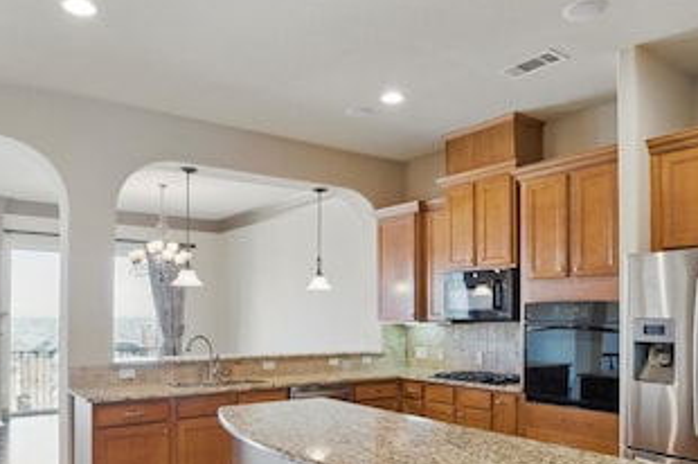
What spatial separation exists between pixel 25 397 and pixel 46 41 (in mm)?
6795

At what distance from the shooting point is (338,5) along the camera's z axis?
10.8ft

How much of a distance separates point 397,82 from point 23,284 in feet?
22.8

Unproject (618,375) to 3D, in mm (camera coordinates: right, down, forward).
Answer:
(1706, 917, 3679)

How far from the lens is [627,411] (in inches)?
130

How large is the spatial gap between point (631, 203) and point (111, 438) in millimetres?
3670

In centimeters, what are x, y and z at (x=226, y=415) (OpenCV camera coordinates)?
(-62, 94, 297)

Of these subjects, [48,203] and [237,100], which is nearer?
[237,100]

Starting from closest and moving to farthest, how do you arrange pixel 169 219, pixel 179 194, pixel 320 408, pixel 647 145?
pixel 320 408, pixel 647 145, pixel 179 194, pixel 169 219

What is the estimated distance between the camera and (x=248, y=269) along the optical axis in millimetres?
9477

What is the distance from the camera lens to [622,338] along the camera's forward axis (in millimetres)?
3487

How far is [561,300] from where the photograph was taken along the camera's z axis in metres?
4.19

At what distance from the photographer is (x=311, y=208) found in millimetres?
8220

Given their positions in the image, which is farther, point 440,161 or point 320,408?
point 440,161

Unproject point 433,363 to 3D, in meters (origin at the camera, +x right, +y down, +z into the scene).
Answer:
(0.86, 1.36, 5.97)

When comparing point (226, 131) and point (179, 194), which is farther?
point (179, 194)

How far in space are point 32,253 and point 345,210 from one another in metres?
4.76

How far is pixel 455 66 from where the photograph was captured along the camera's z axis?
4.05m

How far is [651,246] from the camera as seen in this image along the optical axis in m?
3.69

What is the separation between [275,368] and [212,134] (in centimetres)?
210

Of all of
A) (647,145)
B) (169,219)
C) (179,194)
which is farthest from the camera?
(169,219)

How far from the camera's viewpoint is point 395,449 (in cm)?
223

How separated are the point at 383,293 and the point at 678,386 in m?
3.35
